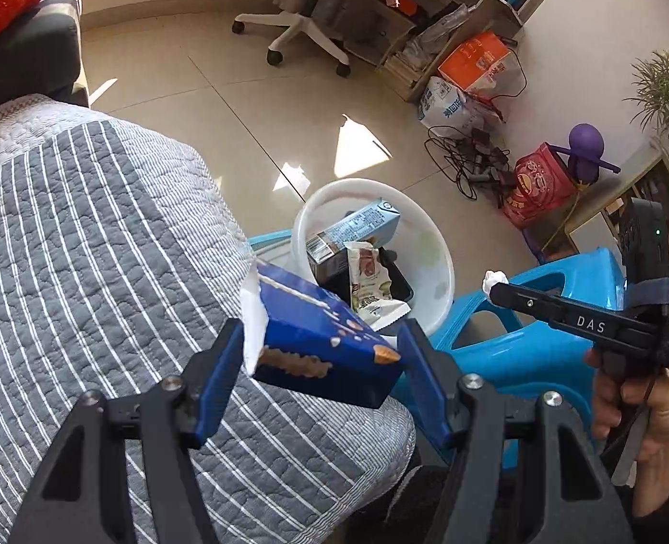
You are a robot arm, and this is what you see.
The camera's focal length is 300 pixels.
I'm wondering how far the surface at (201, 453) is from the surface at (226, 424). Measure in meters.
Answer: around 0.034 m
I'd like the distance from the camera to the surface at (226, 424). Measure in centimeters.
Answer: around 20.1 cm
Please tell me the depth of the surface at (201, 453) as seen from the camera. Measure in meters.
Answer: around 0.183 m
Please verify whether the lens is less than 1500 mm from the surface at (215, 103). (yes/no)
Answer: yes
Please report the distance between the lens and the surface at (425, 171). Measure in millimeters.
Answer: around 984 mm
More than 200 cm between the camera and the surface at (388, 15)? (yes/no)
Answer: no
